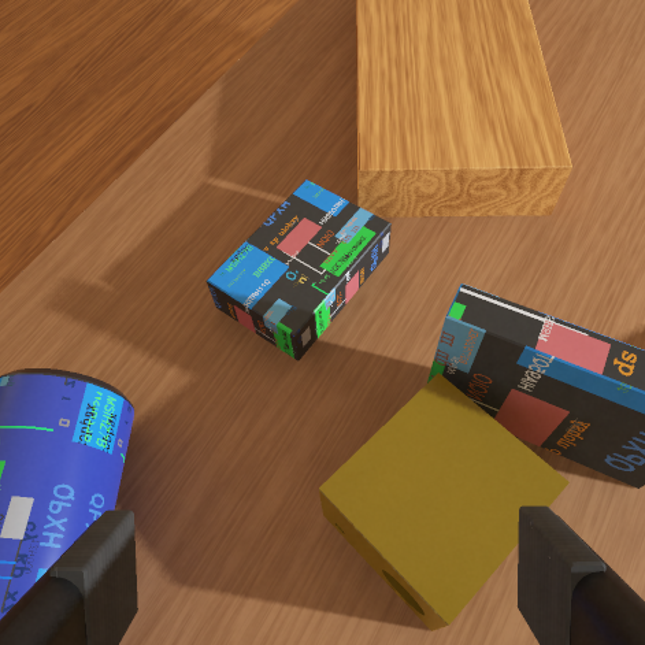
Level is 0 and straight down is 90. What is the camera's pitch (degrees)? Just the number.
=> 59
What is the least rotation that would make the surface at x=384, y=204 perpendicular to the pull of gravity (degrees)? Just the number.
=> 90
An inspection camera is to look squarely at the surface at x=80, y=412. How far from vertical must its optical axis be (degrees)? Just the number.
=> 41
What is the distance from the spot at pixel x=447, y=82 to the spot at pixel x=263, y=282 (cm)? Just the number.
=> 18.2
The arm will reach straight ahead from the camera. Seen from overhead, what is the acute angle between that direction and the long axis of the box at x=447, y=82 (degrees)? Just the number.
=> 5
